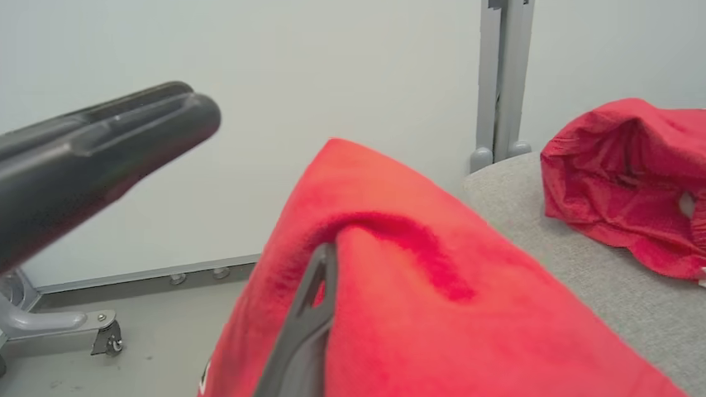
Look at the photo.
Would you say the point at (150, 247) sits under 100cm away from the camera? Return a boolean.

True

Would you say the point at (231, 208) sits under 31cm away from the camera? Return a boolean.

False

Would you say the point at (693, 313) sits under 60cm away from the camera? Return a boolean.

True

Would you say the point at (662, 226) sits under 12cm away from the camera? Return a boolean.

False

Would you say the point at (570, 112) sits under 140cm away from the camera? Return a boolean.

True

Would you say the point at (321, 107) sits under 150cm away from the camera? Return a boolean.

True

